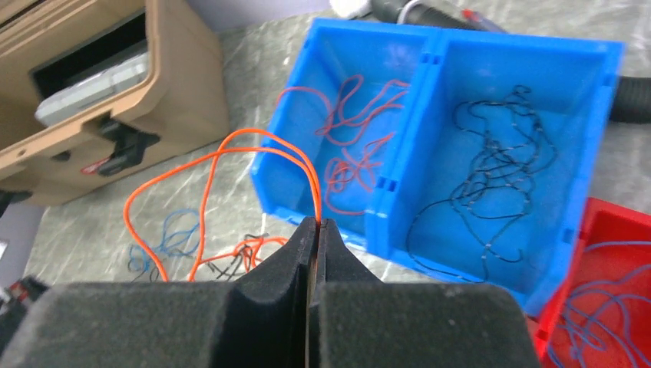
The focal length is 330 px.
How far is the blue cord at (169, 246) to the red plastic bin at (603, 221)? 0.549 m
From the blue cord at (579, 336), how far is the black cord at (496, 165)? 0.186 m
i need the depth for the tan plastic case 0.423 m
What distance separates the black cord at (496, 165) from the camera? 0.382 m
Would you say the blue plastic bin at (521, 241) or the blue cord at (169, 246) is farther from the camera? the blue cord
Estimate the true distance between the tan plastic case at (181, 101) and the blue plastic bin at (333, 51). 0.205 m
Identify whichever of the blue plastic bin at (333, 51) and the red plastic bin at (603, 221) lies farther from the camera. the blue plastic bin
